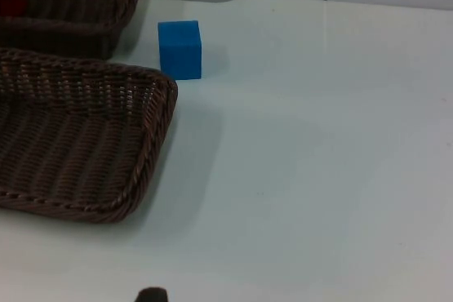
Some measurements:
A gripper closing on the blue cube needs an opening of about 5.0 cm.
